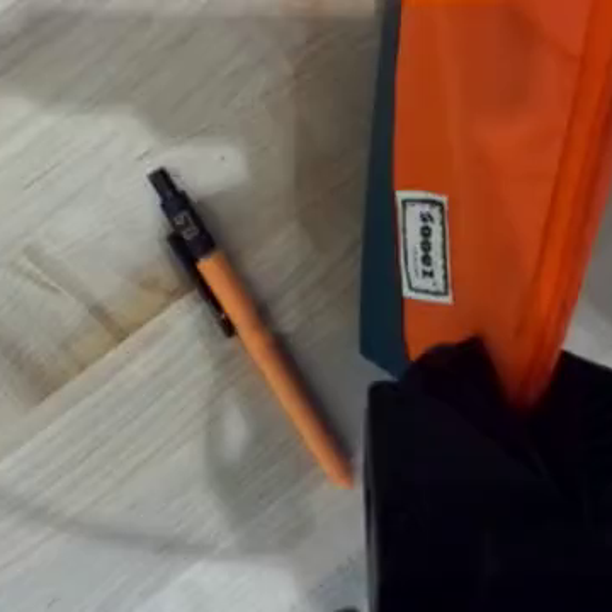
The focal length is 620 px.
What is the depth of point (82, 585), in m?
0.246
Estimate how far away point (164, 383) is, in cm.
23.5
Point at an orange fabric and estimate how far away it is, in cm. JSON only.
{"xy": [517, 67], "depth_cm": 16.5}
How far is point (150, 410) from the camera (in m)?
0.236
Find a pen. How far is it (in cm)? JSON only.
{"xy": [199, 255], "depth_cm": 21.8}
